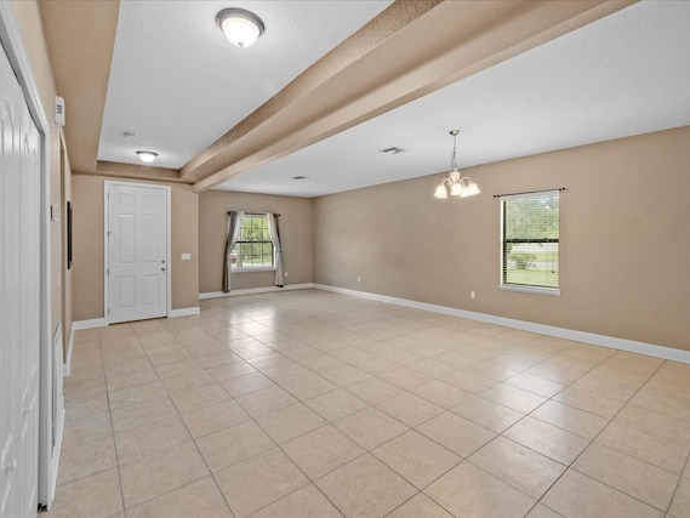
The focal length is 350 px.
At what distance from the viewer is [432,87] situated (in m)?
2.35

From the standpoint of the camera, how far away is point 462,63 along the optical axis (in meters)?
2.07

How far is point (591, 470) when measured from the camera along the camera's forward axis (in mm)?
2095

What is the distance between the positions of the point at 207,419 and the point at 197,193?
4.80 m

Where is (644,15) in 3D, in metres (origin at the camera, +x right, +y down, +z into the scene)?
(1.72, -1.40, 1.97)

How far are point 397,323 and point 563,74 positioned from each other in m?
4.02

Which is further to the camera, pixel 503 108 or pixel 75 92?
pixel 503 108

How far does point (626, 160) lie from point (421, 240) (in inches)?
131

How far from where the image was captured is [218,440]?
7.89ft

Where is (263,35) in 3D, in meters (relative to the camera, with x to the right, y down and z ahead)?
(-0.51, -1.39, 2.16)

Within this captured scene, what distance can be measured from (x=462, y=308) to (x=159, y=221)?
5.52 metres

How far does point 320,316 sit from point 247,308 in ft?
5.41

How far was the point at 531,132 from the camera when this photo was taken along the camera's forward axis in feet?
13.1

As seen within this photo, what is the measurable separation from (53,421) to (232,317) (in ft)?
13.1

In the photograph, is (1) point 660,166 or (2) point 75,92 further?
(1) point 660,166

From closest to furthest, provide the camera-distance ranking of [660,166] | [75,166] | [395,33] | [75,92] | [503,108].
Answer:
1. [395,33]
2. [75,92]
3. [503,108]
4. [660,166]
5. [75,166]

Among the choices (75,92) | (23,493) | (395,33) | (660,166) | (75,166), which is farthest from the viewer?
(75,166)

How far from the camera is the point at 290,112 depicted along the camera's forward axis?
3077 millimetres

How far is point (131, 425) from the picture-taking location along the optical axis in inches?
103

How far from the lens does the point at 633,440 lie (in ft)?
7.80

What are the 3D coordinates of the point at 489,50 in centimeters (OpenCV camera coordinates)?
(81, -117, 194)

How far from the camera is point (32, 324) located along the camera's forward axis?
5.06ft

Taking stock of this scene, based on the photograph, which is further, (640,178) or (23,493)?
(640,178)
